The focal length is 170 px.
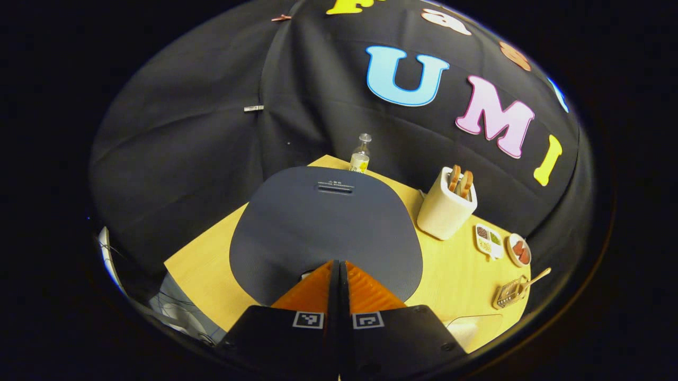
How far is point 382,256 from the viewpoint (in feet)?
0.529

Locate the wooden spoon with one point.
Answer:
[542, 274]

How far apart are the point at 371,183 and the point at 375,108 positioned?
514 millimetres

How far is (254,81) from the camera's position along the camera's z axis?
1.857 ft

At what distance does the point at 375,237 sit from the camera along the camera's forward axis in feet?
0.579

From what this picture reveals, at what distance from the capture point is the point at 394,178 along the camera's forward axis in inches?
27.96

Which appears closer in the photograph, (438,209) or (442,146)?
(438,209)

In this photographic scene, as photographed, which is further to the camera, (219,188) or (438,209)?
(219,188)

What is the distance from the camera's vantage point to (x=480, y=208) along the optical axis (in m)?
0.610

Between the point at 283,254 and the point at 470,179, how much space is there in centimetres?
48.1

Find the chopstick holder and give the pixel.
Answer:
(509, 294)

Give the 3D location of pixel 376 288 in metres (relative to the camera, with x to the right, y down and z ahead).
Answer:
(0.025, 0.073, 0.097)

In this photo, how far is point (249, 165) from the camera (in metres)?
0.803

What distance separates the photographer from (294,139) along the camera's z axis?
78.9 centimetres

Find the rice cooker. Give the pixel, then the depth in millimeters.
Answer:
(323,227), 176 millimeters

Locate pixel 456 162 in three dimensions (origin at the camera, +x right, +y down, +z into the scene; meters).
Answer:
(0.478, -0.149, 0.567)

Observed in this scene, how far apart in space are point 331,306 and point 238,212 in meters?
0.422

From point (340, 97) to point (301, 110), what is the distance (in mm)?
203

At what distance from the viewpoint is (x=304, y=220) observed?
179mm

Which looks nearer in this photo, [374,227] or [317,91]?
[374,227]
